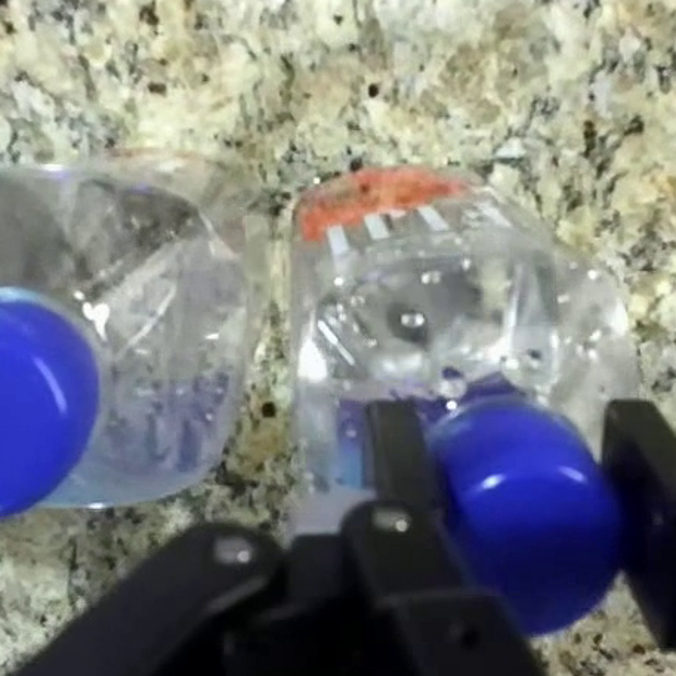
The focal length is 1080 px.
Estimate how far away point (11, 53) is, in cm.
31.2
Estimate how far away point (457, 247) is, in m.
0.19
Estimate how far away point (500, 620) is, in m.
0.10
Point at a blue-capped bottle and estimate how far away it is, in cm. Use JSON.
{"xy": [58, 391], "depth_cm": 14.4}
